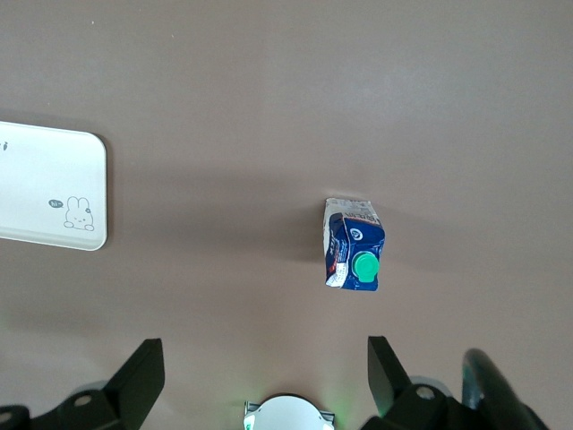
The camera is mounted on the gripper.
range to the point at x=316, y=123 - 57.3 cm.
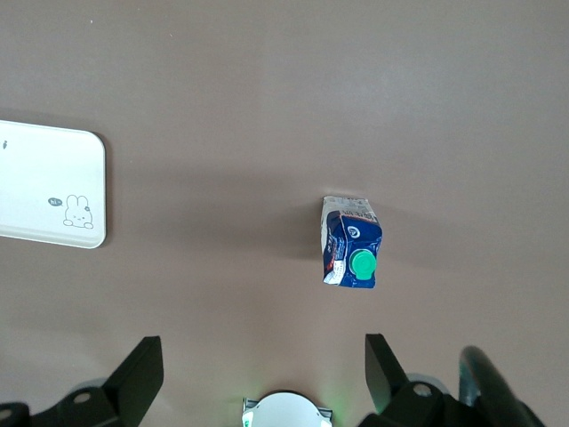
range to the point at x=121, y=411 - 11.2 cm.
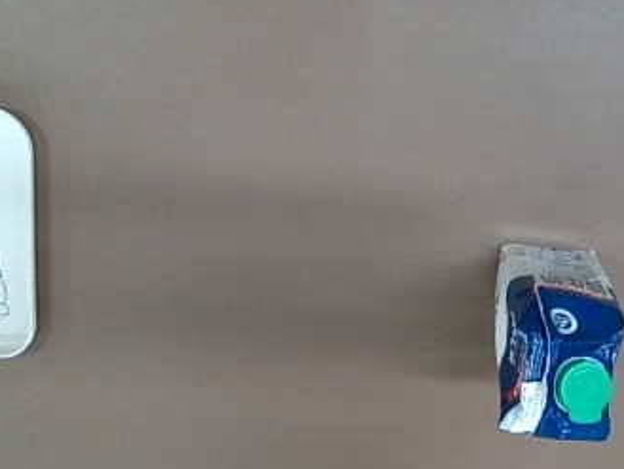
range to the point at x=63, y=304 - 68.7 cm.
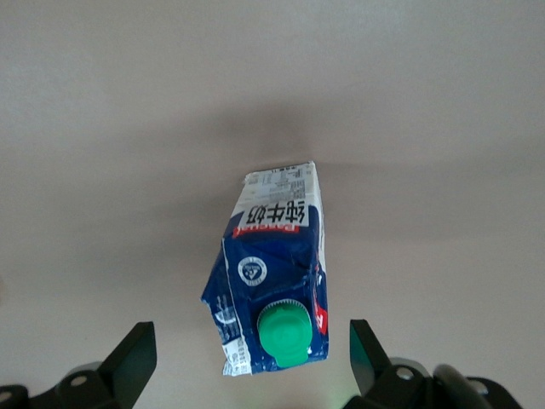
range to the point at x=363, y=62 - 30.9 cm.
